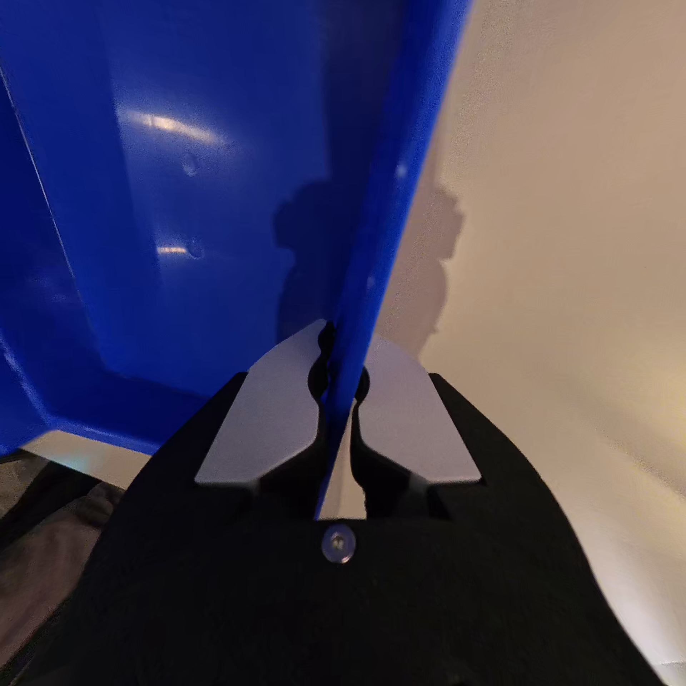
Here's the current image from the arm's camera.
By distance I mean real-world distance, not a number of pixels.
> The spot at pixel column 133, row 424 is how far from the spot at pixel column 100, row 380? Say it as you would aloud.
forty-six millimetres
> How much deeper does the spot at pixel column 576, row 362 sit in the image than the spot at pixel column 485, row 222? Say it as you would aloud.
thirty-two millimetres
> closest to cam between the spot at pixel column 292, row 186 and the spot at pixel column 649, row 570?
the spot at pixel column 292, row 186
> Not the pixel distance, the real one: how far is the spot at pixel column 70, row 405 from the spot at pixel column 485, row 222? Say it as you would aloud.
two hundred eighty-three millimetres
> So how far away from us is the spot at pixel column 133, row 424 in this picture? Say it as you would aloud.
two hundred six millimetres
